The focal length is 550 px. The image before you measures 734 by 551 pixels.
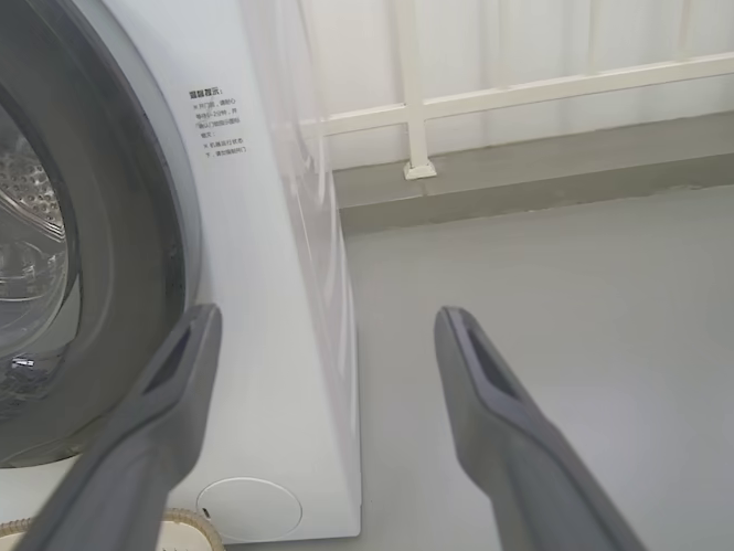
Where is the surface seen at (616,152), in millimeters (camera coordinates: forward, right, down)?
(1291, 561, -279)

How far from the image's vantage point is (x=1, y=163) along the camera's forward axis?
15.62 inches

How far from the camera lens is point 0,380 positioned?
428 millimetres

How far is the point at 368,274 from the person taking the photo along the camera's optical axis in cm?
111.2

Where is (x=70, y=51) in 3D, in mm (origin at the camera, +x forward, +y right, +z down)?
(280, -162, -123)

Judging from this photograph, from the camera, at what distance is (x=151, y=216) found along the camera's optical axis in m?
0.333

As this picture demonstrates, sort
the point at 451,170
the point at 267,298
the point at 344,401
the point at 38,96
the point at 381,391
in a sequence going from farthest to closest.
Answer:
the point at 451,170 → the point at 381,391 → the point at 344,401 → the point at 267,298 → the point at 38,96

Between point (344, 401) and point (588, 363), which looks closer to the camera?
point (344, 401)

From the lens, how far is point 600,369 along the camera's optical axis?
80.3 cm

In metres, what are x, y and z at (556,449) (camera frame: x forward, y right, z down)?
(0.078, 0.026, 0.024)

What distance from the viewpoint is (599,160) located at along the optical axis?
4.167 feet

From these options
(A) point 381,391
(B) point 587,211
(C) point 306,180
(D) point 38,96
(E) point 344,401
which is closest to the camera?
(D) point 38,96

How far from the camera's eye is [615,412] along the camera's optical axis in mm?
731

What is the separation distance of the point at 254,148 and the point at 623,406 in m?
0.607

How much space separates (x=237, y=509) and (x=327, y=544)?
4.64 inches

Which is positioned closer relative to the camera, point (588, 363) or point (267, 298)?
point (267, 298)

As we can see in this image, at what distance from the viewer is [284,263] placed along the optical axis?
1.352ft

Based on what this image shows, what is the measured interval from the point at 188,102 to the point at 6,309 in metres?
0.284

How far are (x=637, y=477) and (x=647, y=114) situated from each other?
1.084 m

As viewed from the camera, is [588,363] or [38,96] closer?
[38,96]

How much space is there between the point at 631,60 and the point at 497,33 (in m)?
0.308

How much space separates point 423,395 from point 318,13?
88.6cm

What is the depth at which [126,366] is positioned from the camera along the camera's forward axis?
1.310 ft
